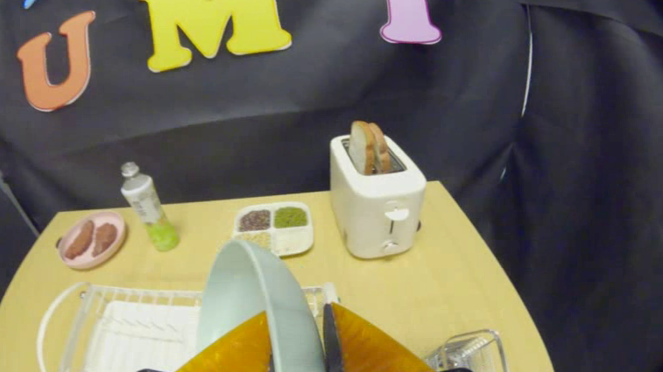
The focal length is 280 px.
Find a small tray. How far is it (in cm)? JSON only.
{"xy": [290, 240], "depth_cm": 52.0}
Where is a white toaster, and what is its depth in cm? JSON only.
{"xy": [376, 200], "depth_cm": 40.6}
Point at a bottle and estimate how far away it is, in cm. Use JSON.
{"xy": [138, 189], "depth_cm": 42.4}
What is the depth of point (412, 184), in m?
0.406
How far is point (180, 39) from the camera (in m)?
0.494
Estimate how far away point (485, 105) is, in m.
0.666
